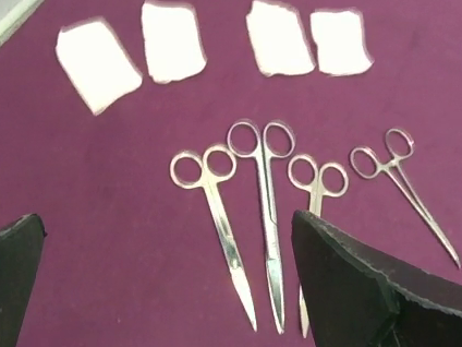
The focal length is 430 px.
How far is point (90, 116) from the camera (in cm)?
32.7
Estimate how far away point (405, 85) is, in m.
0.39
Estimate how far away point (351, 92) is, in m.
0.38
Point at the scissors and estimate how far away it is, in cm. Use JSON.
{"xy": [209, 179], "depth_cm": 32.5}
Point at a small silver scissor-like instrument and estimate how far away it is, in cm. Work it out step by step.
Location: (316, 187)
Opposite edges: (295, 156), (333, 196)
Size in pixels = √((333 - 295)² + (196 - 156)²) = 55 px
Physical size ≈ 4.4 cm
Distance = focal length × physical size / size in pixels = 430 × 4.4 / 55 = 34.4 cm
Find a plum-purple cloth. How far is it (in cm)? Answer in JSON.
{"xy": [134, 314], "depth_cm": 28.0}
